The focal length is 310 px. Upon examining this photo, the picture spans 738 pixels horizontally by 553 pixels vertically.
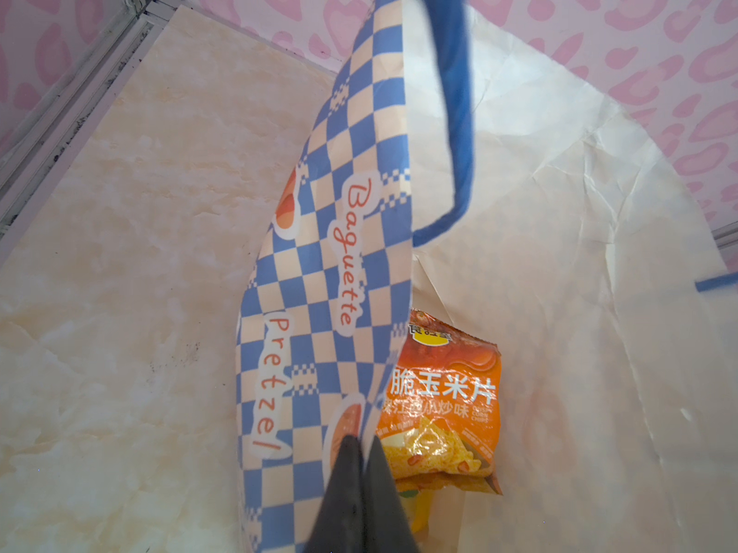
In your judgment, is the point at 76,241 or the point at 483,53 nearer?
the point at 483,53

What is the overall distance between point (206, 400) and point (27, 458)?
4.84 inches

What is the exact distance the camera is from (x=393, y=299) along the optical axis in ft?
0.298

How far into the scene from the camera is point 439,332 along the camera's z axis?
0.234 metres

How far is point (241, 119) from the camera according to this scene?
397mm

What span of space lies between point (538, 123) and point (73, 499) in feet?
1.295

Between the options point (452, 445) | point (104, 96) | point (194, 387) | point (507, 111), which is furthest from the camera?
point (104, 96)

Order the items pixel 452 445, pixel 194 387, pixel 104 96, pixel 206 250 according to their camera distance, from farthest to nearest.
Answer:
pixel 104 96 > pixel 206 250 > pixel 194 387 > pixel 452 445

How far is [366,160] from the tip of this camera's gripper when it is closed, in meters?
0.085

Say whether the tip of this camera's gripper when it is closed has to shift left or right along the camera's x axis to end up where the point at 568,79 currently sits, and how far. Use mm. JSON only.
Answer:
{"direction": "right", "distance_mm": 96}

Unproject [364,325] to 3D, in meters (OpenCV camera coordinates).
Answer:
(-0.002, 0.015, 0.101)

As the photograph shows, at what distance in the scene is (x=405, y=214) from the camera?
0.283 ft

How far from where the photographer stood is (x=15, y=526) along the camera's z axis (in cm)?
21.0

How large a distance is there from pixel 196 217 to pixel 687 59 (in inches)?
27.13

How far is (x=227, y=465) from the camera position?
0.268m

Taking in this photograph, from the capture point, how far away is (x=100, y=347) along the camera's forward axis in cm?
26.2

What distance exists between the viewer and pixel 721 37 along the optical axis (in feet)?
1.412

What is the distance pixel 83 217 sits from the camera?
0.291 meters

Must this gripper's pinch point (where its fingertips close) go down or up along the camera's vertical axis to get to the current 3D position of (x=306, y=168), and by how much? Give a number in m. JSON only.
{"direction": "up", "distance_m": 0.092}

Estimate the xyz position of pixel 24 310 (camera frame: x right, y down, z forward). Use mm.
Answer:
(-291, 27, 251)

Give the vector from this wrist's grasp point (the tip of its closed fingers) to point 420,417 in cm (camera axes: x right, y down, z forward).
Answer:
(4.0, 4.1, 12.4)

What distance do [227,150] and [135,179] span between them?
10.3cm

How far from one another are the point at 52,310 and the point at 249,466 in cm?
24.1

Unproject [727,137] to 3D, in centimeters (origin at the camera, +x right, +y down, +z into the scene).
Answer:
(60.3, -22.0, 54.2)

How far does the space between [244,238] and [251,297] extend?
0.663 ft

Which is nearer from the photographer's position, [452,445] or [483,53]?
[483,53]

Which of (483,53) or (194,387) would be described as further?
(194,387)
